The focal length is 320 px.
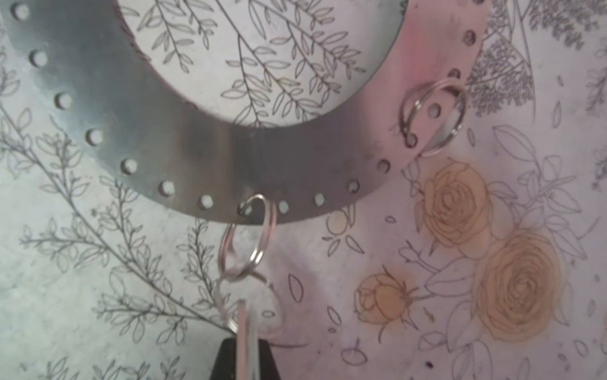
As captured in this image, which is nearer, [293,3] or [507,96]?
[293,3]

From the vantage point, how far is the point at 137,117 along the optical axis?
0.082 metres

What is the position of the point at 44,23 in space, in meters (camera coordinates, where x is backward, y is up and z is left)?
(-0.071, 0.040, 0.067)

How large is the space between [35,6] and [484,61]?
13.9 centimetres

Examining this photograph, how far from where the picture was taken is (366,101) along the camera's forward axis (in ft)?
0.350

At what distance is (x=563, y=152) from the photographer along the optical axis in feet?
0.453

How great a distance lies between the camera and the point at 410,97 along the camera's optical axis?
11.3 centimetres

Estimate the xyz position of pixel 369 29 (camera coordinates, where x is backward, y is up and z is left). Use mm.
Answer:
(-105, 47, -20)

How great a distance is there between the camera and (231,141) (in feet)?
0.302

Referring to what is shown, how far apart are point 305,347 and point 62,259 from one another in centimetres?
7.7

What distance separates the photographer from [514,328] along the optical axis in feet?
0.451

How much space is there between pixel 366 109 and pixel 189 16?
0.197 feet

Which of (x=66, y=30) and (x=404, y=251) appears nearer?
(x=66, y=30)

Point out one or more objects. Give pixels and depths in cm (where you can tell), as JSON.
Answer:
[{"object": "key", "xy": [243, 323], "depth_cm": 9.5}, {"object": "small split ring", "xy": [246, 238]}]

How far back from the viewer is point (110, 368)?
8.5 cm

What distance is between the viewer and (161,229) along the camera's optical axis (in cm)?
8.7

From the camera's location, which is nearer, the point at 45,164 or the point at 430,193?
the point at 45,164
